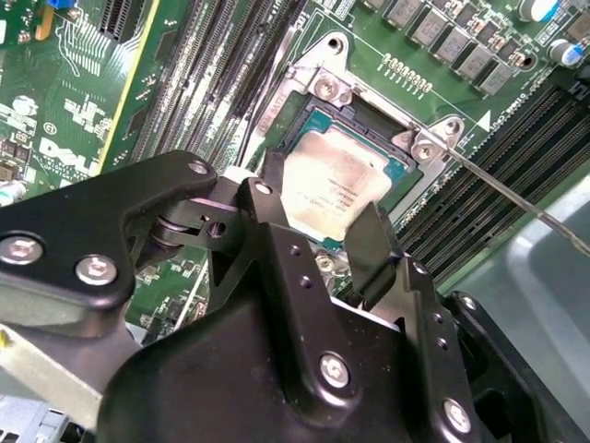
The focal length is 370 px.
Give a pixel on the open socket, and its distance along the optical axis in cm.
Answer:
(364, 125), 14.4 cm

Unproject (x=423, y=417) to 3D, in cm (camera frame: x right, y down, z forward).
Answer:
(2.4, 3.7, 6.8)

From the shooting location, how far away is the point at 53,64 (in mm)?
137

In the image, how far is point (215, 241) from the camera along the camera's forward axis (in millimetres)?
113

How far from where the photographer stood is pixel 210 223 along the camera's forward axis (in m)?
0.111

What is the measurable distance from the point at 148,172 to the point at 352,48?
0.084 metres

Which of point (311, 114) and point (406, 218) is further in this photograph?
point (406, 218)

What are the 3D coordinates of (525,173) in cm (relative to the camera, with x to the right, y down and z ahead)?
(9.7, -1.9, 15.2)

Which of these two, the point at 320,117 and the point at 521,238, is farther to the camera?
the point at 521,238

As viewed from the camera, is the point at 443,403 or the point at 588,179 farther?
the point at 588,179

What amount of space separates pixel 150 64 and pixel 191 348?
0.093 m

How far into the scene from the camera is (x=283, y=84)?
137 mm

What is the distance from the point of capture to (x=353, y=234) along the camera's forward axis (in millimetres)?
157

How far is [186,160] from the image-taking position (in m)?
0.109

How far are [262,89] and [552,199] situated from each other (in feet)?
0.444

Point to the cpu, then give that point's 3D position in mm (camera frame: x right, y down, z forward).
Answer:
(334, 180), at (17, -16, 152)

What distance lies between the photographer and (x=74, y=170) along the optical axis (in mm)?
163

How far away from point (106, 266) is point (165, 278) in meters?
0.138

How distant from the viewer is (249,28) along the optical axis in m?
0.126
